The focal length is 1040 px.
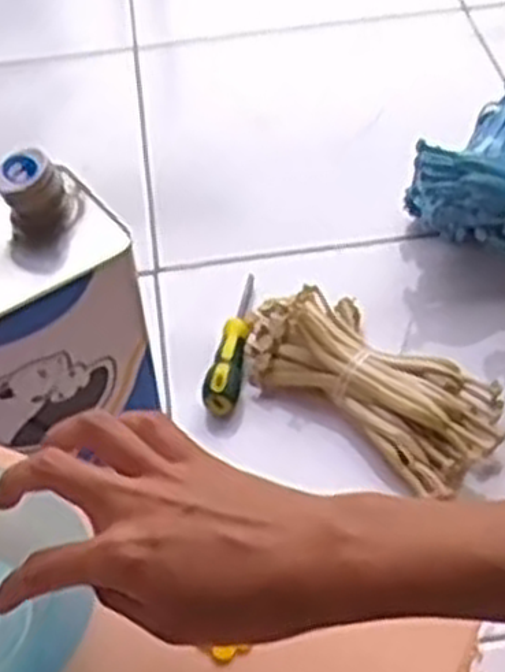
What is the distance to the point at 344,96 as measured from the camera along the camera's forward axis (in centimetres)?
121.3

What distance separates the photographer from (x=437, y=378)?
0.781 meters

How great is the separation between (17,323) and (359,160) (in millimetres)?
727

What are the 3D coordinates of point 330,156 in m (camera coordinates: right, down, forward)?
(0.096, -0.220, 1.282)

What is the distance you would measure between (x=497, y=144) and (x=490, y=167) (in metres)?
0.111

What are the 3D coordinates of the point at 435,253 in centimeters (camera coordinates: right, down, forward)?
(16.7, -7.5, 95.3)

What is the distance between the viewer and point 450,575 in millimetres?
345

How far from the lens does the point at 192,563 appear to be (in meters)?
0.369

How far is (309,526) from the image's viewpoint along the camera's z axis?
368 mm

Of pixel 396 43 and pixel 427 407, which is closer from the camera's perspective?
pixel 427 407

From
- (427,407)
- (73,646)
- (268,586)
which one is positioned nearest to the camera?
(268,586)

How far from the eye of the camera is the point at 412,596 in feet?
1.149

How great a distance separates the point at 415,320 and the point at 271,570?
25.04 inches

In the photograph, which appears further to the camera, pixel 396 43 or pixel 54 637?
pixel 396 43

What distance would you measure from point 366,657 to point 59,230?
0.337 m

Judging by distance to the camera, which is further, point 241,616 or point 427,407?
point 427,407

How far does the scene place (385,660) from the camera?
0.422 metres

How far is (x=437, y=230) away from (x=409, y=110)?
0.304m

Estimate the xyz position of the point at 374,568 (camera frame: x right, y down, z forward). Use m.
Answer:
(0.041, 0.079, 0.351)

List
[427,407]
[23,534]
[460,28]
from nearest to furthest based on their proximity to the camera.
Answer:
[23,534]
[427,407]
[460,28]

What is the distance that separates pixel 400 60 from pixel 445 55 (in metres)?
0.054

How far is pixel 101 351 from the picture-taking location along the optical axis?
2.161ft

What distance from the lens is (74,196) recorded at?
0.658 meters
